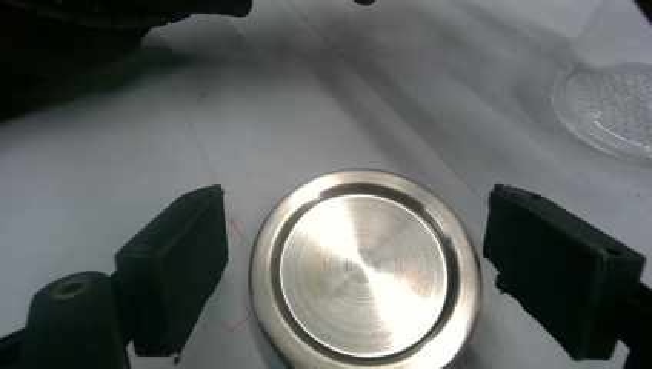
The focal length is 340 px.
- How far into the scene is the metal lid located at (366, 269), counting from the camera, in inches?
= 4.1
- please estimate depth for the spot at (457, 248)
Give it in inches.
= 4.1
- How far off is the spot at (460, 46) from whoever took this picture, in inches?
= 7.5
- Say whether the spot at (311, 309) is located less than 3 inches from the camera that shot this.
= No.
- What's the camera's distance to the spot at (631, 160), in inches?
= 5.6
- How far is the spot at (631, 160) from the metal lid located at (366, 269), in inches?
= 5.1
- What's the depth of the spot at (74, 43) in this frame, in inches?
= 5.9
